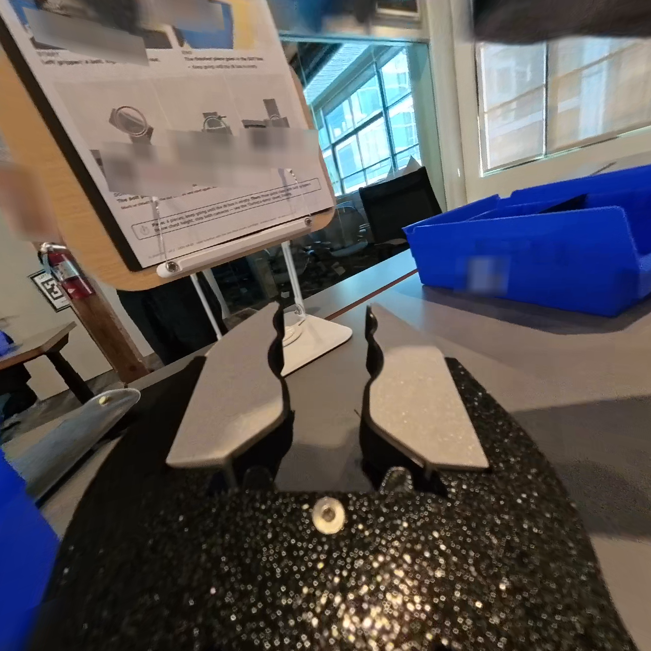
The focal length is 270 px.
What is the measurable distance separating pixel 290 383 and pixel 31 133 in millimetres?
348

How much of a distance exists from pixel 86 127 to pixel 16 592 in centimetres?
37.4

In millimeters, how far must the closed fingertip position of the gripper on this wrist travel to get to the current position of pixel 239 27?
429

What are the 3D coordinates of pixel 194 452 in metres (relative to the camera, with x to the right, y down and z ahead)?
(-0.031, 0.030, 0.064)

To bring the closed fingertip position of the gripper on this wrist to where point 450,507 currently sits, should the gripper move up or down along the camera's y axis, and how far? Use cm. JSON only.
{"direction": "down", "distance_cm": 4.3}

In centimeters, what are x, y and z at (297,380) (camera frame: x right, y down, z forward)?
(-3.3, 6.4, 31.6)

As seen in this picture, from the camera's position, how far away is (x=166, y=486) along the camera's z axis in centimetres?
5.7

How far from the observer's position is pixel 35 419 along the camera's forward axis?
2.562 m

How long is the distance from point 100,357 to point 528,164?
18.160 ft

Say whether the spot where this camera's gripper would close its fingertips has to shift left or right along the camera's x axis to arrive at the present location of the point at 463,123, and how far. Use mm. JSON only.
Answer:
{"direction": "right", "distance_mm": 1831}

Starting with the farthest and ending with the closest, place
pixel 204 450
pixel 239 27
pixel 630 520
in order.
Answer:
pixel 239 27
pixel 630 520
pixel 204 450

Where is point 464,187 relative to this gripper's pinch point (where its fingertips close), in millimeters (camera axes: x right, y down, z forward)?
(1989, -1971, 3770)

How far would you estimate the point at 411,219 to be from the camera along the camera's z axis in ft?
5.347

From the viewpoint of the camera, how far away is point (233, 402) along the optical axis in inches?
2.99

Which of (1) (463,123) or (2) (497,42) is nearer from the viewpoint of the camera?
(2) (497,42)

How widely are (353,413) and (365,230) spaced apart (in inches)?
141.46

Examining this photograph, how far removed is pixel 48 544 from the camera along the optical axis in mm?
188

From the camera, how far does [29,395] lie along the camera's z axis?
5.791ft

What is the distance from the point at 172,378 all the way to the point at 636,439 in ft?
1.632

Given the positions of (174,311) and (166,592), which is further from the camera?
(174,311)

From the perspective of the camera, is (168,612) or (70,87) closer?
(168,612)

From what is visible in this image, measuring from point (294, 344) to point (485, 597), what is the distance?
36.8cm

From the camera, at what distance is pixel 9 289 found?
263.8 centimetres

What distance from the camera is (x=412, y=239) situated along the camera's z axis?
1.470 feet

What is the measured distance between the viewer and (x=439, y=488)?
6.0 cm

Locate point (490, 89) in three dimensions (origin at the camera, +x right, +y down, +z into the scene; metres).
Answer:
(2.011, -2.880, 3.336)

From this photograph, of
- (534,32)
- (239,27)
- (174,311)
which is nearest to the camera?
(534,32)
